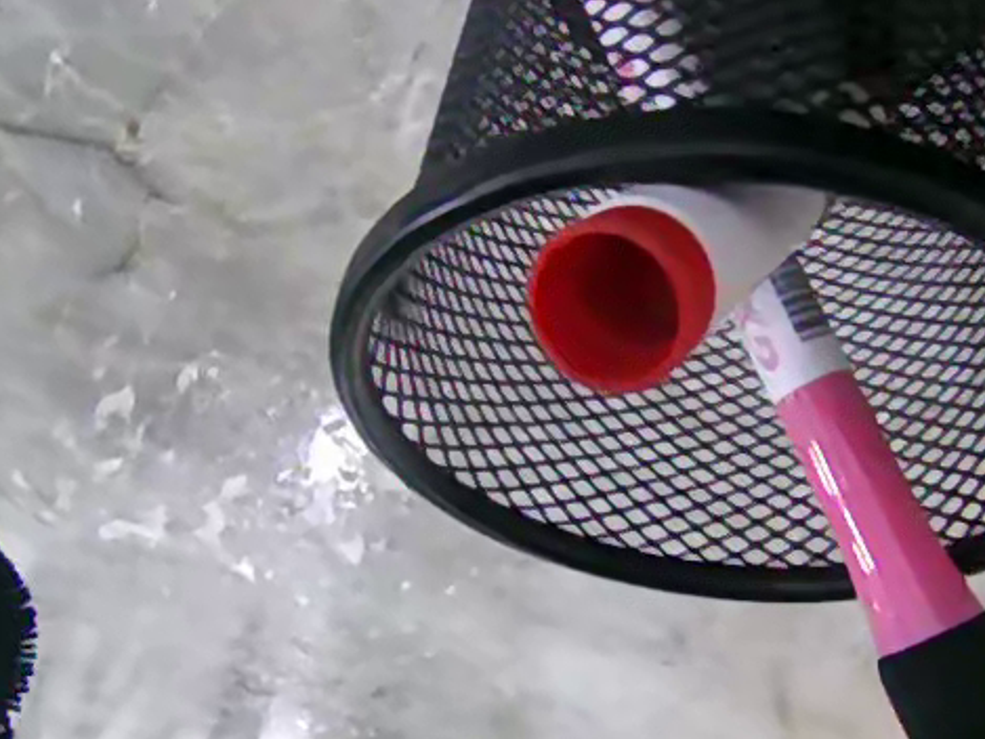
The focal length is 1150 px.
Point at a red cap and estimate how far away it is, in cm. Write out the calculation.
Position in the image: (622, 267)
Opposite edges: (551, 360), (692, 231)
Size in the image = √((692 - 551)² + (360 - 231)²) = 191 px
Real size ≈ 1.5 cm
Distance from the camera = focal length · real size / size in the image = 1150 · 1.5 / 191 = 9.0 cm
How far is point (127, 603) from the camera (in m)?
0.498
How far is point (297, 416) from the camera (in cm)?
33.8
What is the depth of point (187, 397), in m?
0.336
